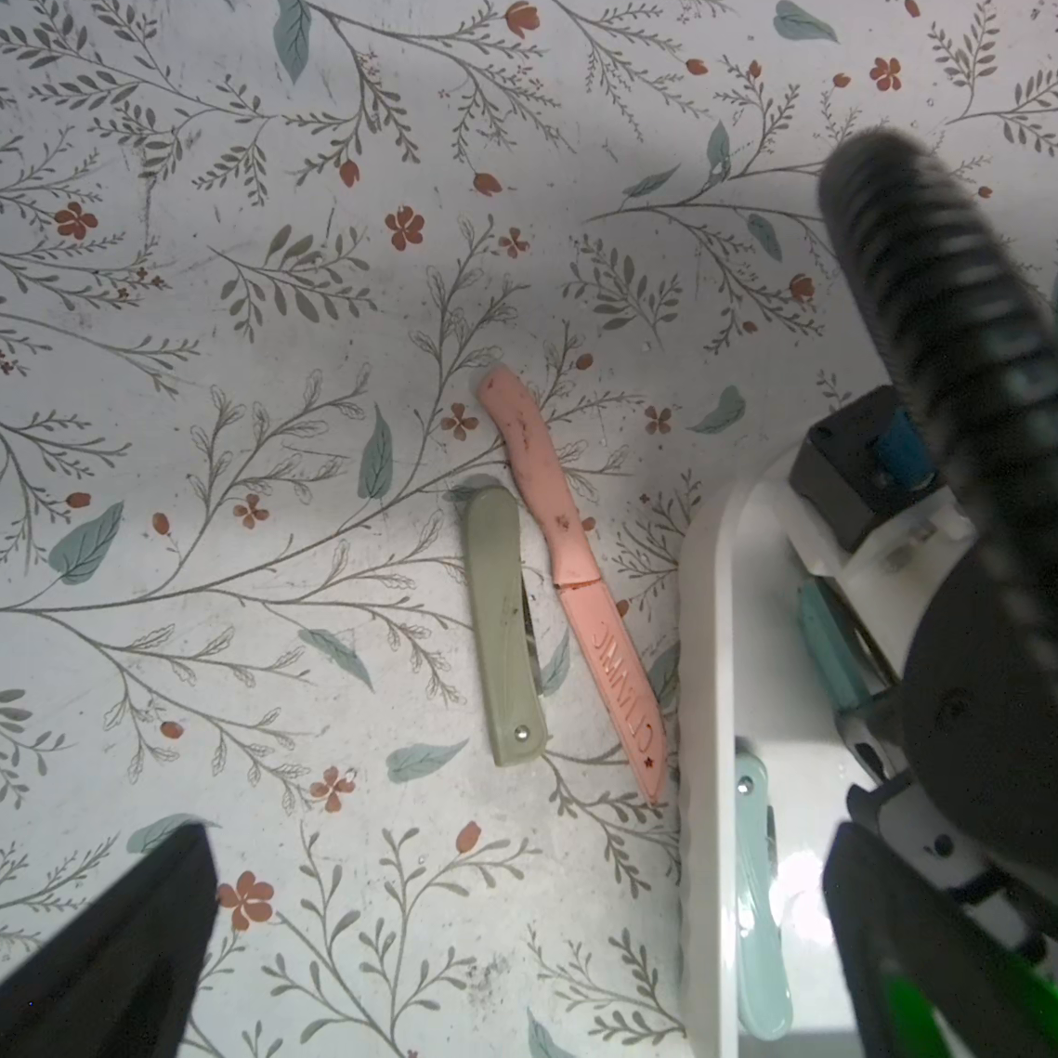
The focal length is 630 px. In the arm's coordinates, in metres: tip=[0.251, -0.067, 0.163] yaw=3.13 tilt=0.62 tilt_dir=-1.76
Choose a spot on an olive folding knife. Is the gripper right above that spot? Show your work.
Olive folding knife: at (502, 628)
Going straight down, the gripper lands at: (467, 694)
Error right in the picture ≈ 0.013 m
Error up in the picture ≈ 0.024 m
Picture right, in the arm's axes = (cos(yaw), sin(yaw)) = (cos(3.13), sin(3.13)) = (-1.000, 0.012)
Picture up, in the arm's axes = (-sin(yaw), cos(yaw)) = (-0.012, -1.000)
Move = error right × picture right + error up × picture up = 0.013 × (-1.000, 0.012) + 0.024 × (-0.012, -1.000) = (-0.013, -0.024) m
New position = tip + move = (0.251, -0.067) + (-0.013, -0.024) = (0.238, -0.091) m
Distance to move = √((-0.013)² + (-0.024)²) = 0.027 m
Lined up (within 0.02 m)? 0.027 ≥ 0.02, so no
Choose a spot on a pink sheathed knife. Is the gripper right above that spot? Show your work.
Pink sheathed knife: at (578, 581)
Going straight down, the gripper lands at: (467, 694)
Error right in the picture ≈ 0.044 m
Error up in the picture ≈ 0.041 m
Picture right, in the arm's axes = (cos(yaw), sin(yaw)) = (cos(3.13), sin(3.13)) = (-1.000, 0.012)
Picture up, in the arm's axes = (-sin(yaw), cos(yaw)) = (-0.012, -1.000)
Move = error right × picture right + error up × picture up = 0.044 × (-1.000, 0.012) + 0.041 × (-0.012, -1.000) = (-0.044, -0.040) m
New position = tip + move = (0.251, -0.067) + (-0.044, -0.040) = (0.207, -0.107) m
Distance to move = √((-0.044)² + (-0.040)²) = 0.059 m
Lined up (within 0.02 m)? 0.059 ≥ 0.02, so no
